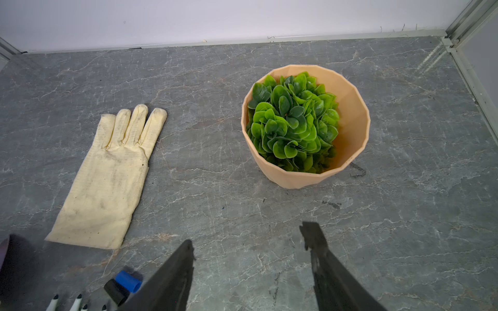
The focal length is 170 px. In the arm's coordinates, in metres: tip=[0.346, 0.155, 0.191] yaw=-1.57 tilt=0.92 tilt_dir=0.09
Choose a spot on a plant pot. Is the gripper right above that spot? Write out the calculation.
Plant pot: pixel (296, 177)
Going straight down, the gripper lands at: (264, 243)
Gap right in the image ≈ 0.038 m
Gap up in the image ≈ 0.055 m
Image right, in the arm's axes = (cos(yaw), sin(yaw)) = (cos(-1.57), sin(-1.57)) = (0.001, -1.000)
Image up, in the arm's axes = (-sin(yaw), cos(yaw)) = (1.000, 0.001)
Move = gap right × image right + gap up × image up = 0.038 × (0.001, -1.000) + 0.055 × (1.000, 0.001) = (0.055, -0.038) m
Target = tip + move = (0.346, 0.155) + (0.055, -0.038) = (0.401, 0.117) m
Length of the move = √(0.055² + (-0.038)²) = 0.067 m
Lined up (within 0.02 m)? 0.067 ≥ 0.02, so no
